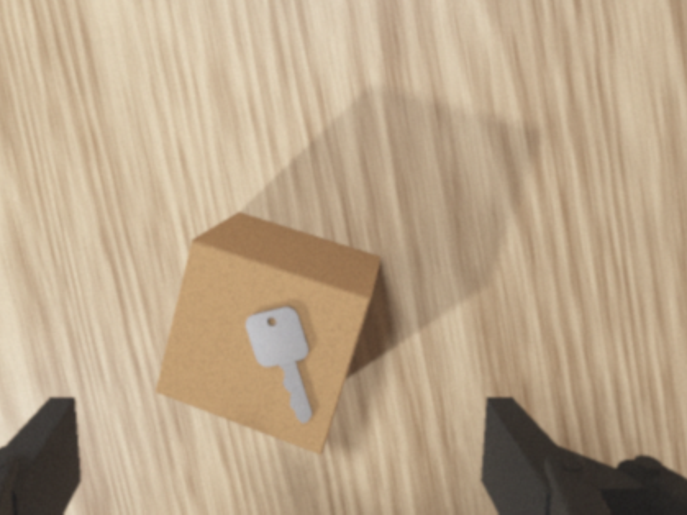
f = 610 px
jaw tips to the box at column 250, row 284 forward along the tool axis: 10.6 centimeters
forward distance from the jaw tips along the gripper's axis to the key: 9.9 centimeters
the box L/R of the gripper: Left
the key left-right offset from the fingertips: 0.1 centimeters to the right
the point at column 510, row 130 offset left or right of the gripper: 10.8 centimeters to the right
